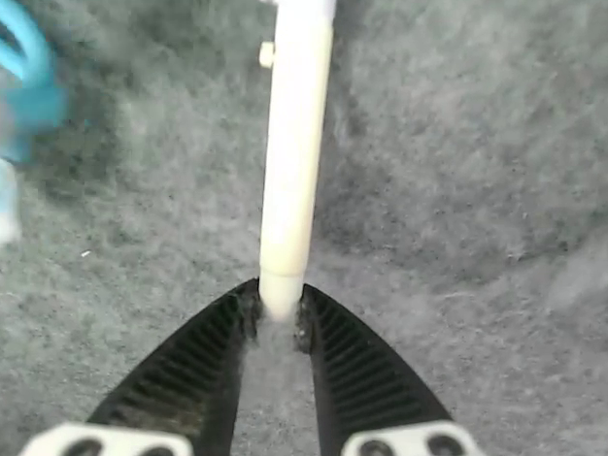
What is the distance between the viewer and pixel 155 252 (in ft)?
0.464

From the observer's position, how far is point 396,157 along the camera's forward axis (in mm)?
124

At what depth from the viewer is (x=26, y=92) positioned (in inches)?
4.67

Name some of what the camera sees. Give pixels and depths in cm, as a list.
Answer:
- pen [294,141]: 10.1 cm

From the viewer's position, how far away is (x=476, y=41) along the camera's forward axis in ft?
0.361

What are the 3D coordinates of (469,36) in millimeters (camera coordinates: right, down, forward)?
(42, -48, 110)

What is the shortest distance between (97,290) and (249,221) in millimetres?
59

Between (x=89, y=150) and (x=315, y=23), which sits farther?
(x=89, y=150)

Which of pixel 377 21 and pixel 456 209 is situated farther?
pixel 456 209

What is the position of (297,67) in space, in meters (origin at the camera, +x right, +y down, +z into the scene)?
(-0.001, -0.035, 0.095)

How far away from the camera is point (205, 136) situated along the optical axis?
124 millimetres

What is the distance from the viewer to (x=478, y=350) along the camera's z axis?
15.2cm

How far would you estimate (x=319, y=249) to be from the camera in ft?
0.452

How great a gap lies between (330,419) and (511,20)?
10.2 centimetres

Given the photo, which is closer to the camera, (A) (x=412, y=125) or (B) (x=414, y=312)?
(A) (x=412, y=125)

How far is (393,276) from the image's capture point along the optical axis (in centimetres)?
14.1

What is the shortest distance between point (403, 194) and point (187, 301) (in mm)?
80
